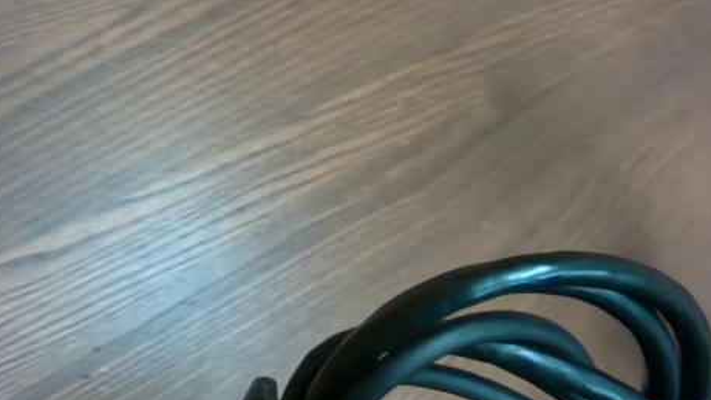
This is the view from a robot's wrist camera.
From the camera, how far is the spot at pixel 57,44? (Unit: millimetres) 312 mm
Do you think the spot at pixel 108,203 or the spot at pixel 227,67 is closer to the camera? the spot at pixel 108,203
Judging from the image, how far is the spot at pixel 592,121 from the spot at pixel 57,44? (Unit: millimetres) 446 mm
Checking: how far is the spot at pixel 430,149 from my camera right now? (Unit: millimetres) 403 mm
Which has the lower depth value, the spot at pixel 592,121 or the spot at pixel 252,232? the spot at pixel 252,232
